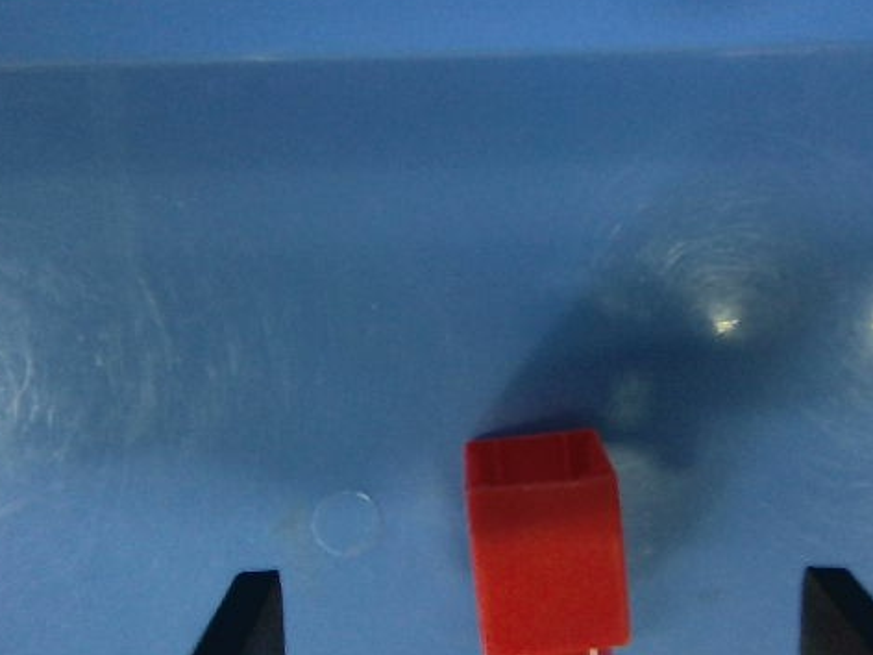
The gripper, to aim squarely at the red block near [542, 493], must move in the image up.
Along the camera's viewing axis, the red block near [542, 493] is seventeen centimetres out.
